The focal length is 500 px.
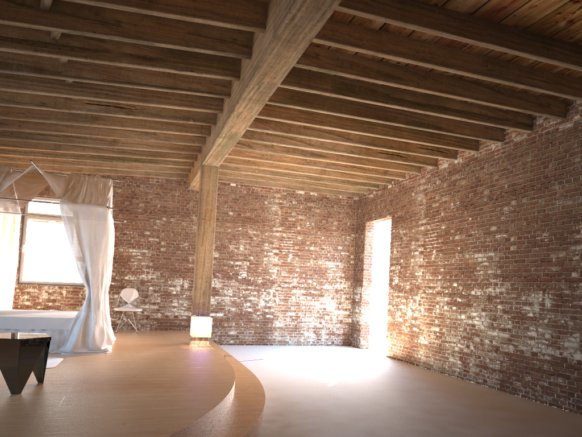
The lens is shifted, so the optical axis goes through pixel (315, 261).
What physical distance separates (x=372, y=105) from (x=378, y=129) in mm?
717

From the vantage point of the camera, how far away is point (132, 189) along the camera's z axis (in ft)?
35.4

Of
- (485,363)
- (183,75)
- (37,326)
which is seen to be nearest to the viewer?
(183,75)

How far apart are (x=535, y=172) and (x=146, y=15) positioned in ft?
17.2

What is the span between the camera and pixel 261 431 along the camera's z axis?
185 inches

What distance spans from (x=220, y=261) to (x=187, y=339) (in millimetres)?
2535

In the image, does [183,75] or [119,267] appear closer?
[183,75]

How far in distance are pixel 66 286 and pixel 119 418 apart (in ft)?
24.5

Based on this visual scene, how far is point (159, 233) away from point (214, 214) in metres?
2.75

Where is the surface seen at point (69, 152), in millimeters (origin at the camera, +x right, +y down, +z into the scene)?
(-4321, -1918, 8777)

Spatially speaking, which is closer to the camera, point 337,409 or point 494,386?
point 337,409

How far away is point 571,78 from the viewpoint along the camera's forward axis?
18.9ft

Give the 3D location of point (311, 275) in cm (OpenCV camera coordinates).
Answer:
(-10, 32, 1212)

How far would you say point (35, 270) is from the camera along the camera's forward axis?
33.5 feet

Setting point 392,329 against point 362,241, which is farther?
point 362,241

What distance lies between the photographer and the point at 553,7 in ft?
14.5

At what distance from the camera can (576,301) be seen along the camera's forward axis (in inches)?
242

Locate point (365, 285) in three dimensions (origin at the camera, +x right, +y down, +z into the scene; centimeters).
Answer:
(119, 56, 1197)

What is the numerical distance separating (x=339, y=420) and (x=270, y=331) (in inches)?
261

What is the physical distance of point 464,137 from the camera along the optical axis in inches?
317

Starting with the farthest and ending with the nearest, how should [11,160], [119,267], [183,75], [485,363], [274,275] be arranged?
1. [274,275]
2. [119,267]
3. [11,160]
4. [485,363]
5. [183,75]

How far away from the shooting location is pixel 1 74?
5869mm

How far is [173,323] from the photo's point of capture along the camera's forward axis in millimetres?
10992
